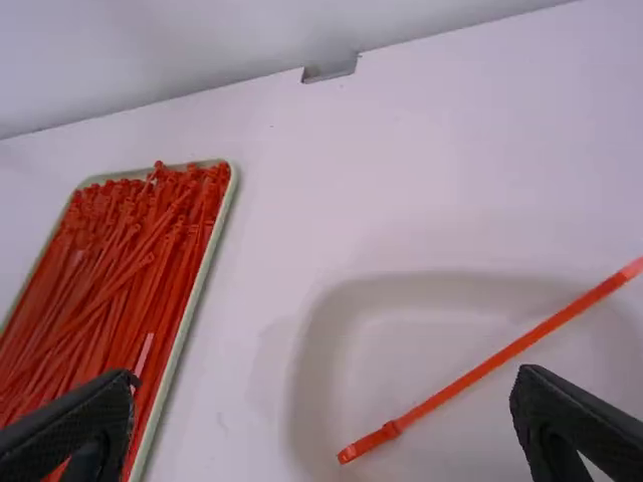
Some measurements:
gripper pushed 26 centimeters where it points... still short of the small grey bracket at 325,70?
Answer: yes
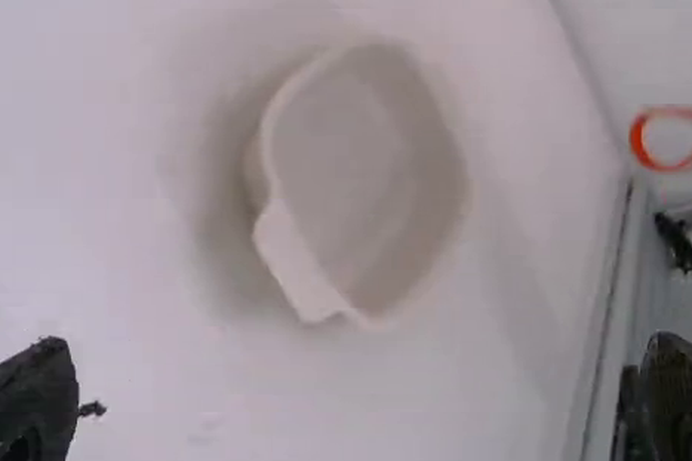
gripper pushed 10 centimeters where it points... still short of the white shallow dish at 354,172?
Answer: yes
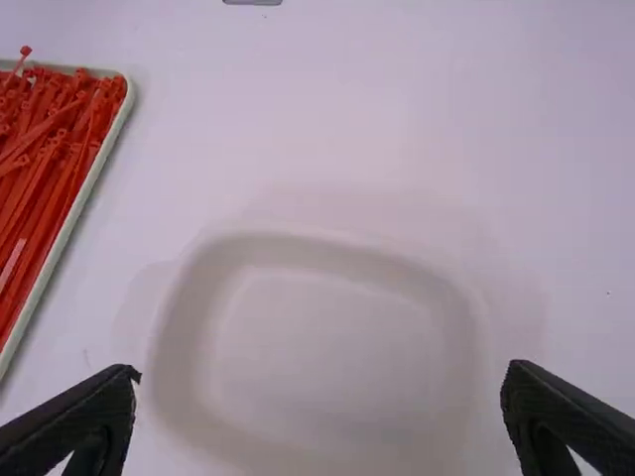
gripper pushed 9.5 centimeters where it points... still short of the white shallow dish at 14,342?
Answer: yes
